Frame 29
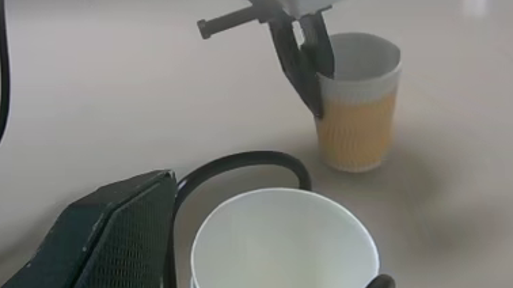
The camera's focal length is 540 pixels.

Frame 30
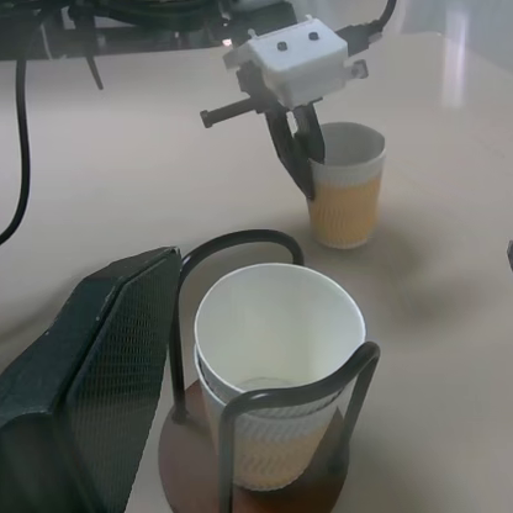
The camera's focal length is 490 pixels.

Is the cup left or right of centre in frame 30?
right

